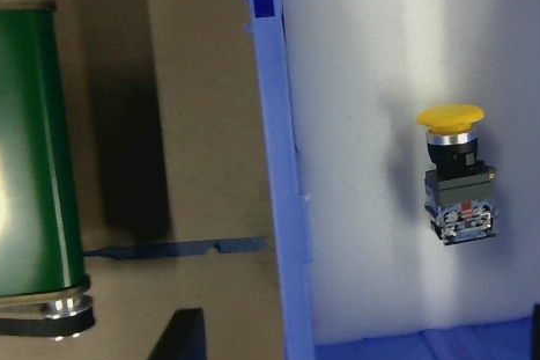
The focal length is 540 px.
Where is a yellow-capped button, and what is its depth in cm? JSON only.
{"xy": [445, 119], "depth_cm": 30.6}
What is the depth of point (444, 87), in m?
0.34
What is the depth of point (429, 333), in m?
0.35
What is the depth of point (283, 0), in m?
0.32
